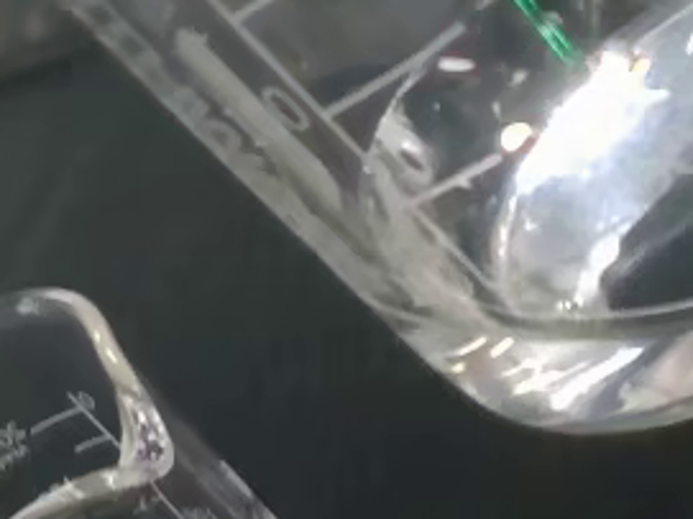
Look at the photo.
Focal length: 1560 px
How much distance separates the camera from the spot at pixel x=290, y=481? about 34.6 cm
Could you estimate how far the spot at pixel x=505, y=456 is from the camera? about 31.8 cm
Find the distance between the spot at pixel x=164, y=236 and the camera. about 45.2 cm
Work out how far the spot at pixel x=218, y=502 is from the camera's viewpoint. about 25.2 cm
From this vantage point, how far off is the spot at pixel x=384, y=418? about 34.6 cm
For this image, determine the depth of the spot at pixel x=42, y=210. about 50.4 cm
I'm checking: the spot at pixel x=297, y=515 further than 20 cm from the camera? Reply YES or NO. YES
